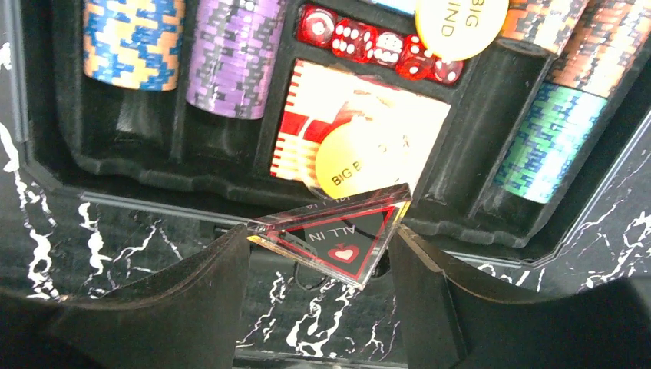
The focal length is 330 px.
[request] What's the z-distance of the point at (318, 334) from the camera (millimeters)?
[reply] 300 millimeters
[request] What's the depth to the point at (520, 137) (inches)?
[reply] 8.1 inches
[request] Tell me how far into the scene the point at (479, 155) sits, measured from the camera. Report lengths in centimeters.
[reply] 22.6 centimeters
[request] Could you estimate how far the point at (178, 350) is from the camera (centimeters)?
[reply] 6.6 centimeters
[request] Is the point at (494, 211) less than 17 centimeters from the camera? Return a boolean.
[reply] false
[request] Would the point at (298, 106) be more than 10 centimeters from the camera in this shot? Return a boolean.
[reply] true
